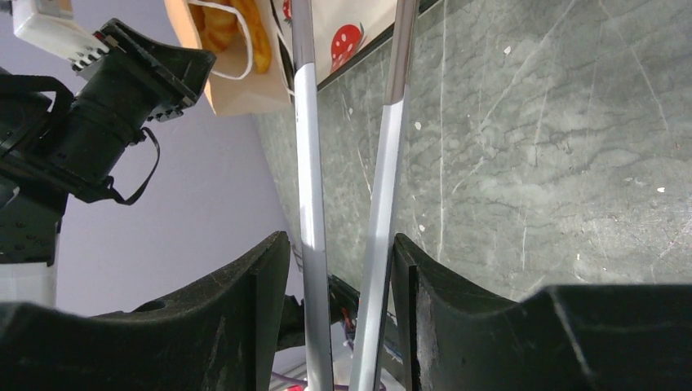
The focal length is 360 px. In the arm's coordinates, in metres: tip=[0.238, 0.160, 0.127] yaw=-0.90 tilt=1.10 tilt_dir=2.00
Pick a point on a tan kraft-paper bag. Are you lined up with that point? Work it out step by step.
Tan kraft-paper bag: at (255, 95)
Where the gripper would land, going straight down: (535, 166)
Gap right in the picture ≈ -0.389 m
Gap up in the picture ≈ -0.086 m, ignoring height (the point only appears above the landing spot because of the viewpoint)
Picture right, in the arm's axes = (cos(yaw), sin(yaw)) = (cos(-0.90), sin(-0.90)) = (0.622, -0.783)
Picture up, in the arm's axes = (-sin(yaw), cos(yaw)) = (0.783, 0.622)
Move = gap right × picture right + gap up × picture up = -0.389 × (0.622, -0.783) + (-0.086) × (0.783, 0.622) = (-0.309, 0.251) m
Goal = tip + move = (0.238, 0.160) + (-0.309, 0.251) = (-0.071, 0.411) m
Distance to move = √((-0.309)² + 0.251²) = 0.398 m
Lined up (within 0.02 m)? 0.398 ≥ 0.02, so no
